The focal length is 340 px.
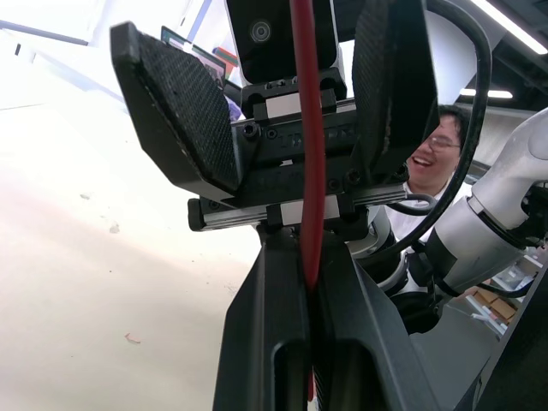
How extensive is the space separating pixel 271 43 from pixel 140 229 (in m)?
0.258

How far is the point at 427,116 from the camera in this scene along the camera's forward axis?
6.4 cm

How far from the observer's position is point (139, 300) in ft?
0.843

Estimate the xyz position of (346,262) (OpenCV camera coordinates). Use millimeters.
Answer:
(15, 11, 69)

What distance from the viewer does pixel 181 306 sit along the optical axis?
10.94 inches

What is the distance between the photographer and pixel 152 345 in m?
0.228

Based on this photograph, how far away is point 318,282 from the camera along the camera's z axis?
66 mm

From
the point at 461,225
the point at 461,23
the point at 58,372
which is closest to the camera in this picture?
the point at 461,23

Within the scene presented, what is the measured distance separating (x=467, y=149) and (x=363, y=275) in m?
0.128

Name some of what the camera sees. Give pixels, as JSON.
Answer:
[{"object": "dark red strap", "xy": [306, 145]}]

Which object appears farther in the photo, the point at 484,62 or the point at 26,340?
the point at 26,340

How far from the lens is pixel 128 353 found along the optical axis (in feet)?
0.697

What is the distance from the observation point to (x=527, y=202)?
23.7cm

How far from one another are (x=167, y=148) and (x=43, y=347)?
7.28 inches

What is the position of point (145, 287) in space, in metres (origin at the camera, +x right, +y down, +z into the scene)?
(-0.104, 0.065, 0.274)

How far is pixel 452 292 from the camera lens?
282 millimetres

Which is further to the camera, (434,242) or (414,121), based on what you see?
(434,242)
